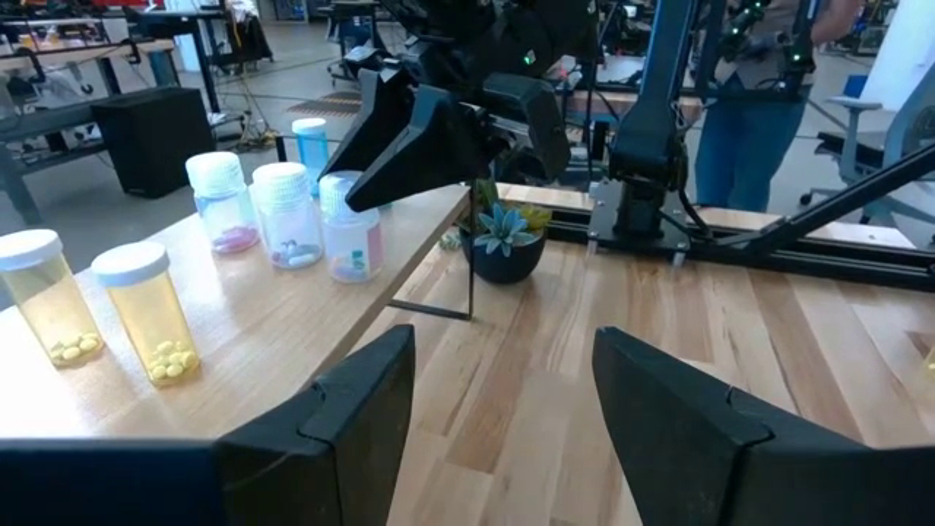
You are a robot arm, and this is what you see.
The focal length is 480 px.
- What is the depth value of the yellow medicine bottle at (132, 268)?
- about 189 millimeters
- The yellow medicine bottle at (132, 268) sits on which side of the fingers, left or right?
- left
